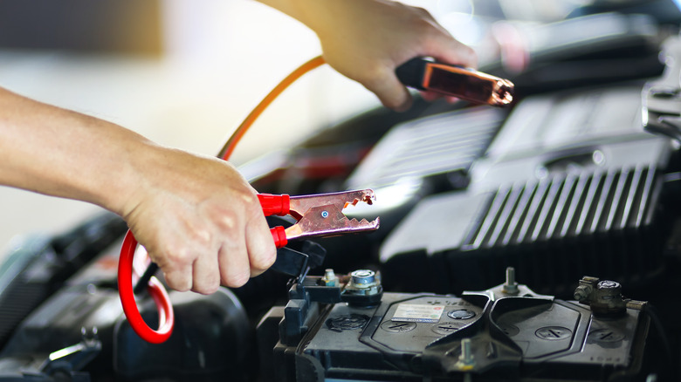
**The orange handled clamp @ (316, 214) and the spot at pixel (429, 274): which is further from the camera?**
The spot at pixel (429, 274)

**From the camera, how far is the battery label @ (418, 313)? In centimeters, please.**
76.6 cm

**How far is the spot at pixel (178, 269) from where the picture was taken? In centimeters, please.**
69.0 cm

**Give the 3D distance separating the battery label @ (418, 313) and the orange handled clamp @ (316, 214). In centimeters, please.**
10.7 cm

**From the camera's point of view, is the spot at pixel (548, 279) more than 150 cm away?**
No

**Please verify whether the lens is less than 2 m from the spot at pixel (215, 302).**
Yes

